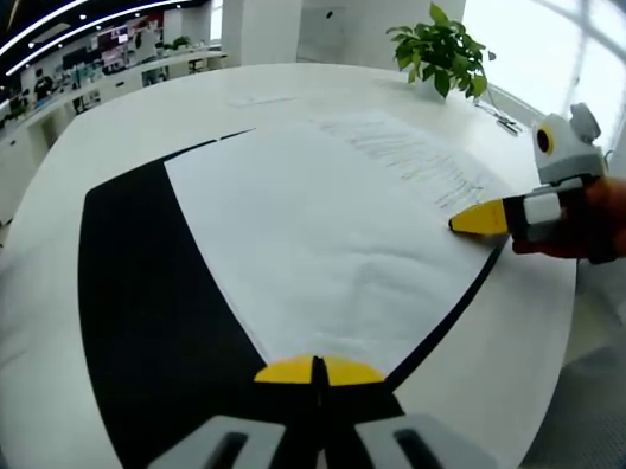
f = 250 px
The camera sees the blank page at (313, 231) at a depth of 18.4 cm.
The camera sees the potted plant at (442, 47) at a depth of 58.8 cm.
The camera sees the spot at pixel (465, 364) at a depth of 12.1 cm.
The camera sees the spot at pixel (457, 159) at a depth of 30.6 cm.
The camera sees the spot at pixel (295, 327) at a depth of 13.1 cm.
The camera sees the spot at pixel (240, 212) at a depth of 19.4 cm.
